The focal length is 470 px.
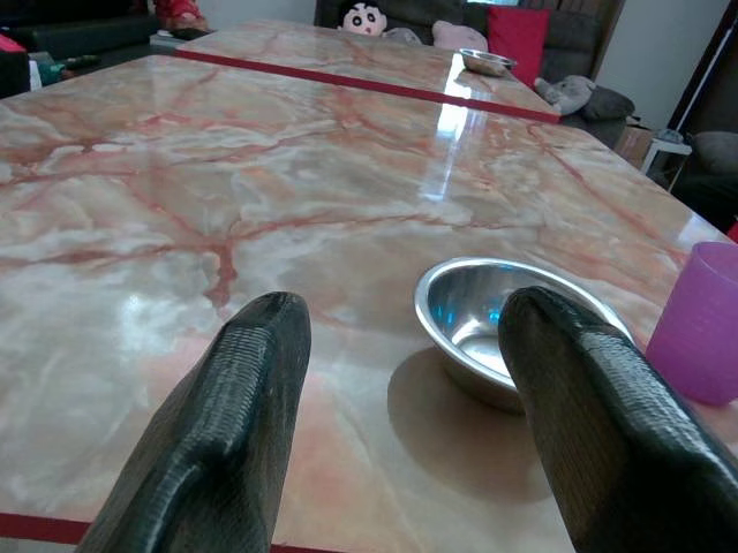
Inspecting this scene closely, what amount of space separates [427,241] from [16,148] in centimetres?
40.6

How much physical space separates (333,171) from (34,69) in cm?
92.7

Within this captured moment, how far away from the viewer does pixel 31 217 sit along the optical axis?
1.159 feet

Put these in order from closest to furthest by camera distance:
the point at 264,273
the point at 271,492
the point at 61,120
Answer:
the point at 271,492, the point at 264,273, the point at 61,120

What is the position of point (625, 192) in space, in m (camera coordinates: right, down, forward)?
(0.353, -0.116, 0.641)

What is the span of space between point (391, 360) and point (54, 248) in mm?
247

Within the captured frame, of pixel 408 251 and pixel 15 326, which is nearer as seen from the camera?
pixel 15 326

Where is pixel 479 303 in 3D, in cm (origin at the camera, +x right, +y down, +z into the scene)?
(7.1, 1.8, 30.5)

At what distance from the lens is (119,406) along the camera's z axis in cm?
22.6

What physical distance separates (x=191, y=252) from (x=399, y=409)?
0.642 ft

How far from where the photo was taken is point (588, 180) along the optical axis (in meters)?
0.66

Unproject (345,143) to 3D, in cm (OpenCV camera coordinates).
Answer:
(-3.4, -17.5, 61.1)

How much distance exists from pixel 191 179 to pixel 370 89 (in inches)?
25.62

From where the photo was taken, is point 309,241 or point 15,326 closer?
point 15,326

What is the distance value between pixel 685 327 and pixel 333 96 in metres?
0.69

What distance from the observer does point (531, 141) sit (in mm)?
790

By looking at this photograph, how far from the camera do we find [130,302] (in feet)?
0.95

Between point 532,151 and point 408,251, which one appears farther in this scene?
point 532,151

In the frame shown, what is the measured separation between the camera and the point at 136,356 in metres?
0.25

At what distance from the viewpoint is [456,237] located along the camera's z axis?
0.43 m

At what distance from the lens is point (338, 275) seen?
34.8 cm

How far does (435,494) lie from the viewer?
0.21 m

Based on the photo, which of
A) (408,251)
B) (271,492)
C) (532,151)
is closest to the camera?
(271,492)
